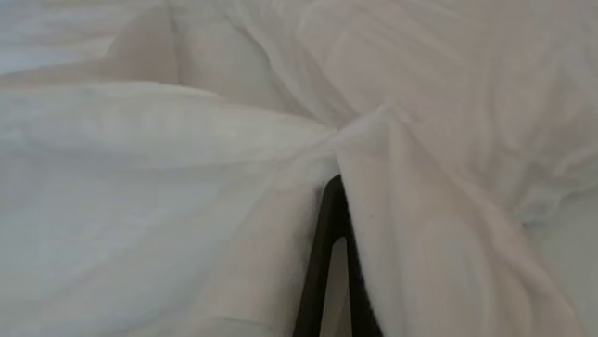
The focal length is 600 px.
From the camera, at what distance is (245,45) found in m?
0.770

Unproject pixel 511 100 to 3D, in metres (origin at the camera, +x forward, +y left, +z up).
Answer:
(0.452, -0.162, 0.051)

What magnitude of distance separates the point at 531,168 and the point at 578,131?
0.154 feet

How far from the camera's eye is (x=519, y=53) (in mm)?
472

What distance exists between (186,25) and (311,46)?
29.5 centimetres

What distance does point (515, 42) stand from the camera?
18.86 inches

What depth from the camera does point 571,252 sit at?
18.57 inches

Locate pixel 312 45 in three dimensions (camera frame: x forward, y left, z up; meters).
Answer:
(0.582, -0.014, 0.116)

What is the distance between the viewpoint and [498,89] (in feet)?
1.509

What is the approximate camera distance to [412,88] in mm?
493

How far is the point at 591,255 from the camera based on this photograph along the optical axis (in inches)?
18.44

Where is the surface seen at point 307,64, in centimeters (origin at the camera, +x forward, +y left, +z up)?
(59.7, -0.9, 10.0)

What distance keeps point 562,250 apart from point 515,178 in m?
0.086

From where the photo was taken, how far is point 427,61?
1.644 feet

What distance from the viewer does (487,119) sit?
0.451m
